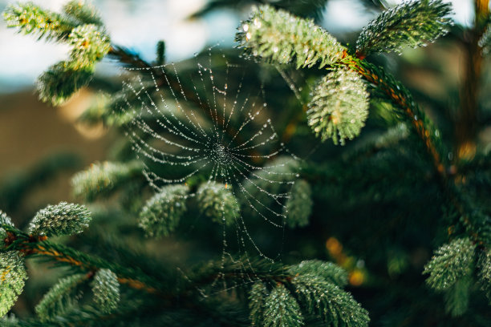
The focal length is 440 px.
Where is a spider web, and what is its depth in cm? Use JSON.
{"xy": [213, 139], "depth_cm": 24.5}
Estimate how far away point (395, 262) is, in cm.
24.1
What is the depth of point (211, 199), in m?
0.200
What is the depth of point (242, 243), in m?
0.238
